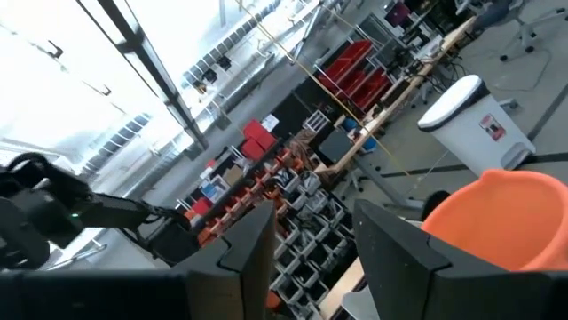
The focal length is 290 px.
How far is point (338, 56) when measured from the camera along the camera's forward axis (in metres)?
4.589

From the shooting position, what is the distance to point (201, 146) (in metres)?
4.354

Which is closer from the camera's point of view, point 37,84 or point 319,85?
point 37,84

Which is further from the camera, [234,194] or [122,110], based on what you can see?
[122,110]

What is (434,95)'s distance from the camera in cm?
414.8

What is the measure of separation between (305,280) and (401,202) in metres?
1.097

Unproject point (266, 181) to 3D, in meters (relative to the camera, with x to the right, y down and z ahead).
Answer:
(-0.138, 0.149, 2.145)

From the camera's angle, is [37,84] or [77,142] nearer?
[37,84]

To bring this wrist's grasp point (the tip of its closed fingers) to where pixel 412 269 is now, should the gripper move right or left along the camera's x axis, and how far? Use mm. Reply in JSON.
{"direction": "right", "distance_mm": 18}

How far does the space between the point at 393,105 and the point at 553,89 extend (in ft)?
3.815

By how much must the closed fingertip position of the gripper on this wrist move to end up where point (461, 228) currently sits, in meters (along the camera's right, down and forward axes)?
(0.220, 0.069, 0.261)

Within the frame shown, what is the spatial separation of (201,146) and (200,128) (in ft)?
0.877

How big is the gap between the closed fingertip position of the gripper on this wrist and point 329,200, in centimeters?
213.5

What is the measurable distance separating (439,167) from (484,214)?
8.199 feet

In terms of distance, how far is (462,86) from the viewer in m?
1.806

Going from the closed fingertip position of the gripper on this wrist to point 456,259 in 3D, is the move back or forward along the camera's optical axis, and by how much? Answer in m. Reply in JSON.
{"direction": "back", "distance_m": 0.049}

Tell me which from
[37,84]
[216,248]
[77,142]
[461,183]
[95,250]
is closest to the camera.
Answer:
[216,248]

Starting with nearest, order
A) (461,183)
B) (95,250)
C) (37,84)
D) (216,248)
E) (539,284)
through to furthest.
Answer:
(539,284) < (216,248) < (461,183) < (37,84) < (95,250)

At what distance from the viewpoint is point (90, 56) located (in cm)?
268.1

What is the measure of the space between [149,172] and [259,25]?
2737 millimetres

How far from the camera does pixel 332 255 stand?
2.119m

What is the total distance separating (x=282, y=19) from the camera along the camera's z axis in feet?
14.634

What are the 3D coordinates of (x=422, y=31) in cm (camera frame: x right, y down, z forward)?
(211.8, -201.4, 439.4)

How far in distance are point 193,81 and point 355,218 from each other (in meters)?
4.441

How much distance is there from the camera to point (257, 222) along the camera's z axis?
0.272ft

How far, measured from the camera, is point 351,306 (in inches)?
18.91

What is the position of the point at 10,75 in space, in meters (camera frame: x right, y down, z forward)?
(-2.211, -0.696, 2.282)
